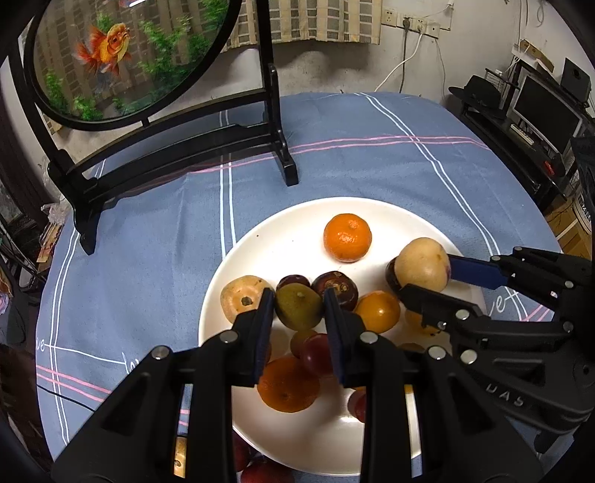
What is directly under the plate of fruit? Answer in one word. Tablecloth
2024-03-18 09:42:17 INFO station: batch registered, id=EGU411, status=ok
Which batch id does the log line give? The batch id is EGU411.
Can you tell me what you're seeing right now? I see a white plate of assorted fruit on a blue cloth, with black gripper parts in front of it, a round framed goldfish picture on a black stand behind, and a computer desk off to the right.
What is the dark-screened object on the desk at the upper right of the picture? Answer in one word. Monitor
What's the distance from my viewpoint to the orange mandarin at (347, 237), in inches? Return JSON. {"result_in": 8}
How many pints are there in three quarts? There are six pints in three quarts.
